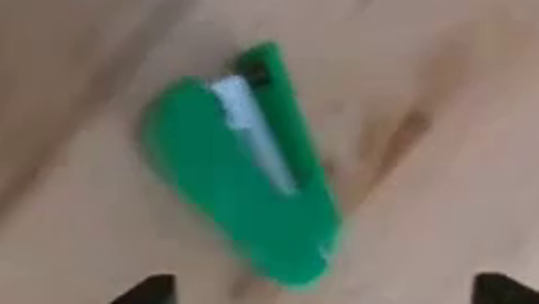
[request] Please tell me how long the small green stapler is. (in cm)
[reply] Measured end to end, the small green stapler is approximately 3.6 centimeters.
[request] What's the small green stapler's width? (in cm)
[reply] A grasp on the small green stapler requires a jaw opening of about 2.2 centimeters.
